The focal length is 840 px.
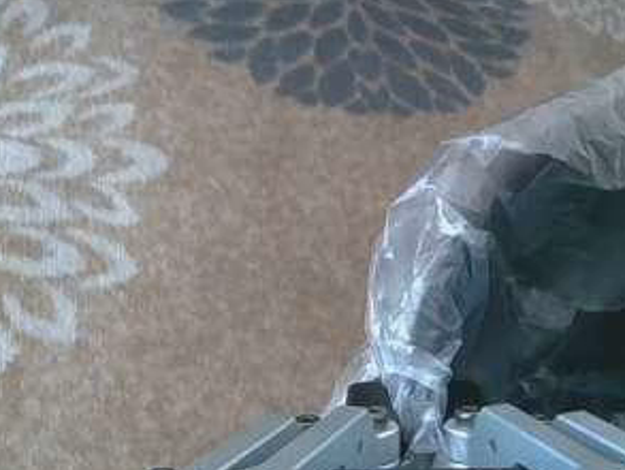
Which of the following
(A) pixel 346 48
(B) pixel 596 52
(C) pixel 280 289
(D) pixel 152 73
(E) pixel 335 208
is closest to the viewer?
(C) pixel 280 289

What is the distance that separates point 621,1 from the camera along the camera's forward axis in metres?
0.889

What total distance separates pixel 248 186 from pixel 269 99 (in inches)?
3.86

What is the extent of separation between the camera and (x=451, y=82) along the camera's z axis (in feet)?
2.464

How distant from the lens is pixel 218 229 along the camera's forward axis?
0.605 metres

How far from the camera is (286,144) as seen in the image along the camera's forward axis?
0.665 meters

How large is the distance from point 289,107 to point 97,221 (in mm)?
189

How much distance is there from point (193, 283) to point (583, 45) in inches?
19.07

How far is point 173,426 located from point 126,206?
16.9 centimetres

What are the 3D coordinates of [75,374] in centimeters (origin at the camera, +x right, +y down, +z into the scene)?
(-14.2, 8.4, 52.1)

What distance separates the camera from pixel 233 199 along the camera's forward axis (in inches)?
24.53

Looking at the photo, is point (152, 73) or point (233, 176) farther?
point (152, 73)

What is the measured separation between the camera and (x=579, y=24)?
845 millimetres

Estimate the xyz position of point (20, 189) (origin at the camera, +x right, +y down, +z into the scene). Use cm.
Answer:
(-20.2, -3.2, 59.4)

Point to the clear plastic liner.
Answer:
(598, 206)

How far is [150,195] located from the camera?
2.008 ft

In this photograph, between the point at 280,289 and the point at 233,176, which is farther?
the point at 233,176

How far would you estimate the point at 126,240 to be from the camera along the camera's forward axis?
0.586 metres
